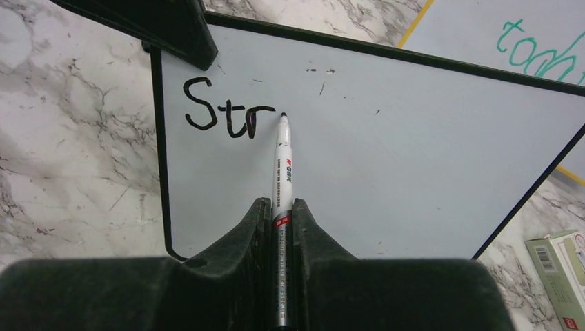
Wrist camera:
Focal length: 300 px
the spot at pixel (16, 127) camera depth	291 mm.
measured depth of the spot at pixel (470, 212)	265 mm.
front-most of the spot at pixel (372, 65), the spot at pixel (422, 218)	The spot at pixel (372, 65).
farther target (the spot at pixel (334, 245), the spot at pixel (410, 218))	The spot at pixel (410, 218).
